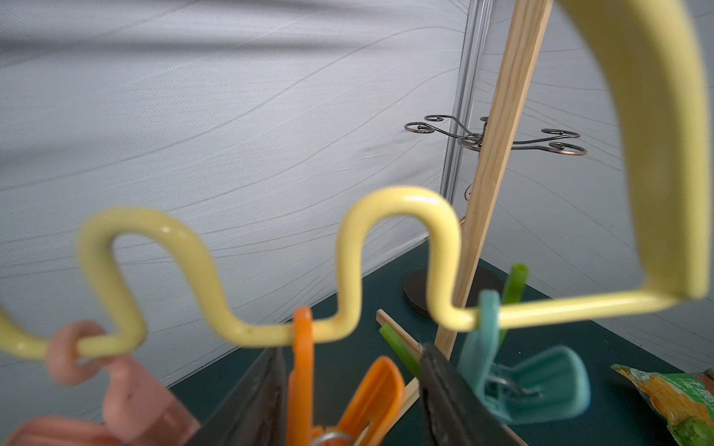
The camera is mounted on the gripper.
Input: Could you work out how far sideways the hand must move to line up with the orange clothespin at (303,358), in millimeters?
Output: left: 16
